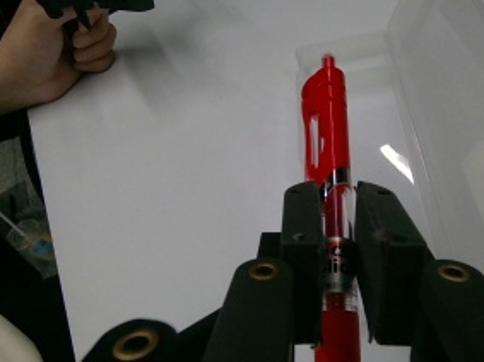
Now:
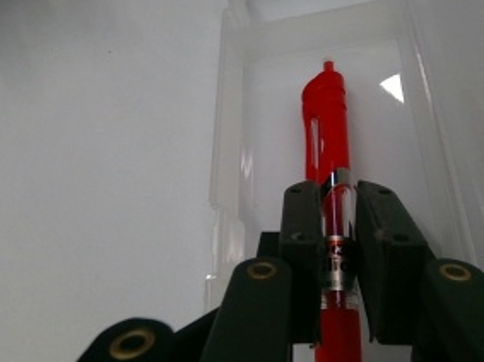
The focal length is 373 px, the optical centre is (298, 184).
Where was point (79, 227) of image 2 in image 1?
[214, 186]
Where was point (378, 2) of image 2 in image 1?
[381, 68]
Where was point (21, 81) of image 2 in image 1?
[165, 114]
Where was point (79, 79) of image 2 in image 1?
[203, 112]
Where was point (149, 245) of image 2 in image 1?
[257, 191]
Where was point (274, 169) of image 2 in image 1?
hidden
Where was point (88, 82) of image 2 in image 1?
[209, 114]
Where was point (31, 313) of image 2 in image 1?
[191, 228]
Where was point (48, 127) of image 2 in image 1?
[187, 138]
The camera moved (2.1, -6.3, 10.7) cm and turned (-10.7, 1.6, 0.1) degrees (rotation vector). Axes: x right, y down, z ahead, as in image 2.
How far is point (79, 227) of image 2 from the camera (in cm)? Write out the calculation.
Same point in image 1: (214, 186)
Lens distortion: small
With the camera's turn undone = (214, 186) rotated by (10.7, -1.6, -0.1) degrees = (201, 116)
Disparity in x = 201 − 79 = 122 px
Pixels from centre = 201 − 298 = -97 px
Depth = (focal length × move right − pixels from centre × move ahead) ÷ disparity = (373 × 2.1 − (-97) × 10.7) ÷ 122 = (783.3 − (-1037.9)) ÷ 122 = 1821.2 ÷ 122 = 14.9 cm
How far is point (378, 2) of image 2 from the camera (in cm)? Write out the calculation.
Same point in image 1: (381, 68)
Lens distortion: small
With the camera's turn undone = (381, 68) rotated by (10.7, -1.6, -0.1) degrees = (376, -13)
Disparity in y = -13 − 2 = -15 px
Pixels from centre = -13 − 184 = -197 px
Depth = (focal length × move down − pixels from centre × move ahead) ÷ disparity = (373 × (-6.3) − (-197) × 10.7) ÷ (-15) = (-2349.9 − (-2107.9)) ÷ (-15) = -242 ÷ (-15) = 16.1 cm
